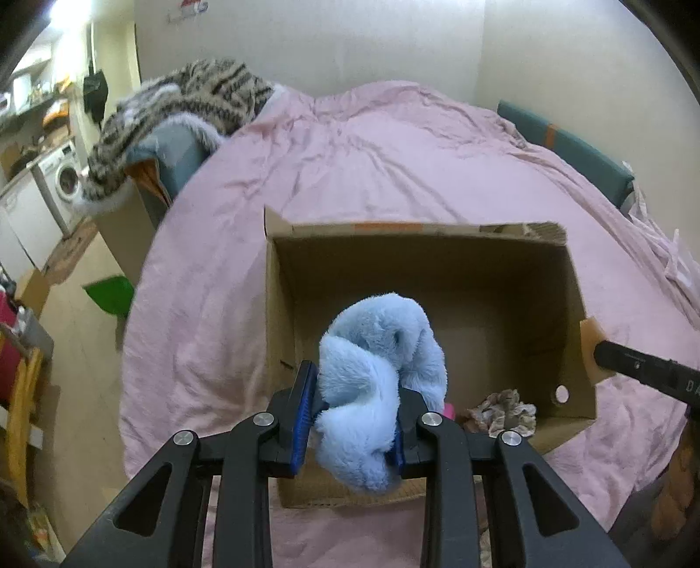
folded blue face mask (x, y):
no folded blue face mask in this image
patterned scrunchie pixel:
column 503, row 411
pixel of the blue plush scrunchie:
column 381, row 385
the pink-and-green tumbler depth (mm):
pink-and-green tumbler not found
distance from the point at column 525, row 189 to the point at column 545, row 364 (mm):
635
